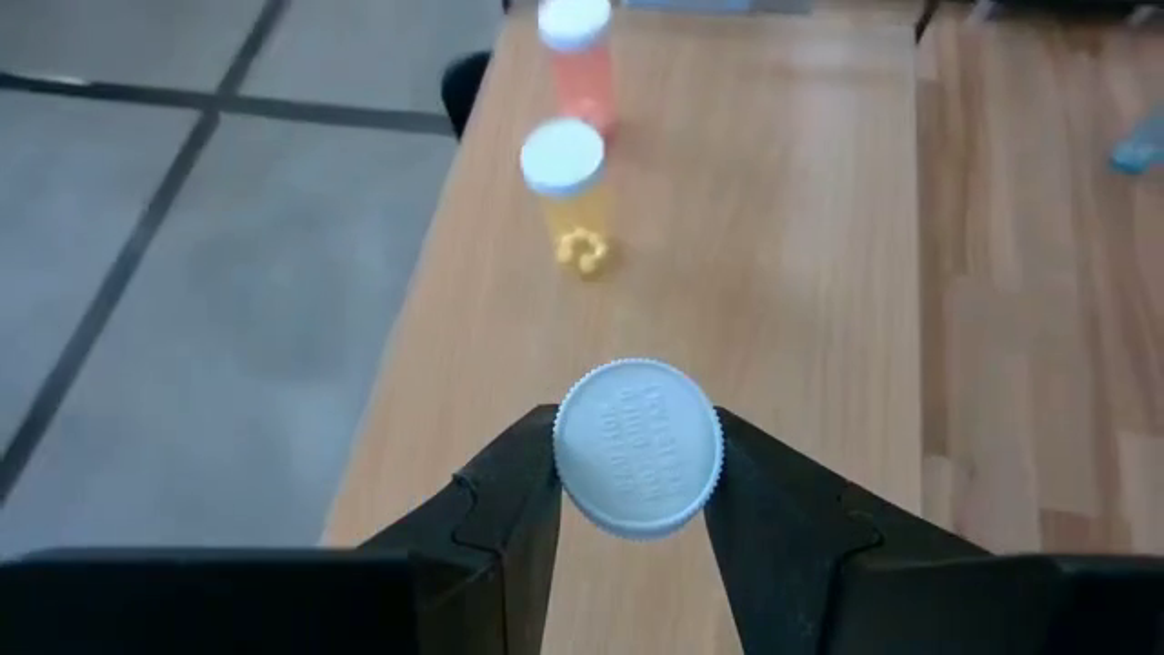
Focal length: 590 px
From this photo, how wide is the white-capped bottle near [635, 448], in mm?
25
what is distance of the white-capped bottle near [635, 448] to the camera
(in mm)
86
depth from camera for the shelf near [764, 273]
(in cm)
22.6
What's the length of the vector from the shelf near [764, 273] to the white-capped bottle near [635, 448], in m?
0.158
